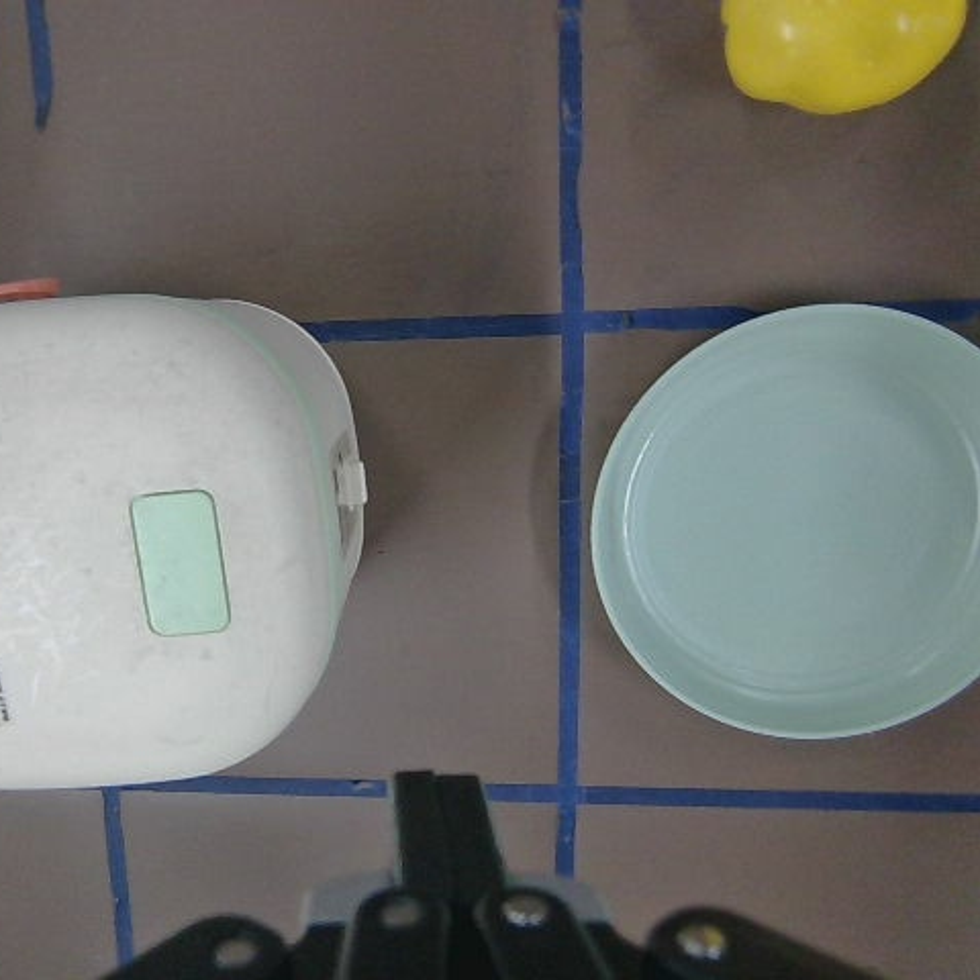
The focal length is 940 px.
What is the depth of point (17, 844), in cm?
53.4
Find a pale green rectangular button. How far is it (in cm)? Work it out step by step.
Position in the image: (178, 535)
Endpoints: (170, 493), (191, 632)
Size in the image = √((191 − 170)² + (632 − 493)²) = 141 px
Real size ≈ 4.4 cm
Distance = focal length × real size ÷ size in the image = 940 × 4.4 ÷ 141 = 29.3 cm
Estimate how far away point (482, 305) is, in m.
0.444
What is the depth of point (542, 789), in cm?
49.2
